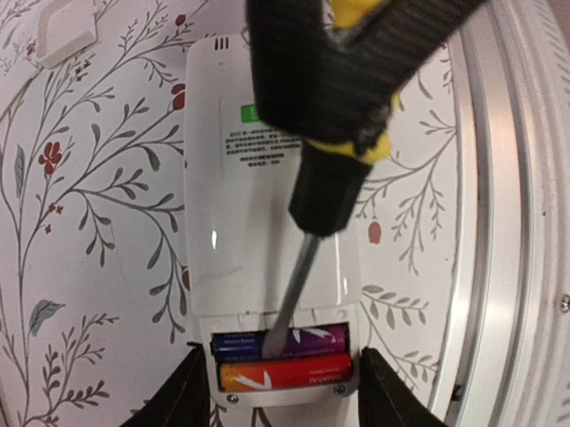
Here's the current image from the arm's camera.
- the dark purple battery left/right of gripper: right
- Vertical direction from the tool axis to the dark purple battery in wrist view: up
